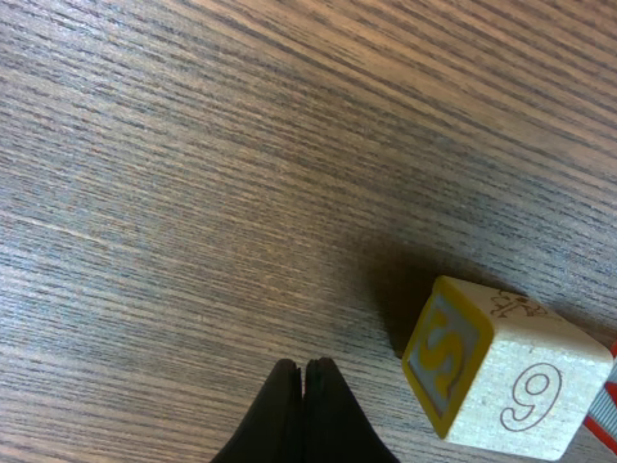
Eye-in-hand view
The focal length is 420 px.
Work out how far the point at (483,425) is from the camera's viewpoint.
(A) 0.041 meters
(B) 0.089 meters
(B) 0.089 meters
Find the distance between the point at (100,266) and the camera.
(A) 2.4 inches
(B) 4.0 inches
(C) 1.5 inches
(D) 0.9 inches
(B) 4.0 inches
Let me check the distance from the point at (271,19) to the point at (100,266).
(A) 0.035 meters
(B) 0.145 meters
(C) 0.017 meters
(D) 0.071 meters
(D) 0.071 meters
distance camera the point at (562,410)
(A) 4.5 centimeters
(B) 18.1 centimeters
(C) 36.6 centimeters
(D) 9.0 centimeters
(D) 9.0 centimeters
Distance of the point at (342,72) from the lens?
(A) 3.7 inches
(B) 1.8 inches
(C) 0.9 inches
(A) 3.7 inches
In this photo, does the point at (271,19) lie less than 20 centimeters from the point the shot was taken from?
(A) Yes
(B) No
(A) Yes
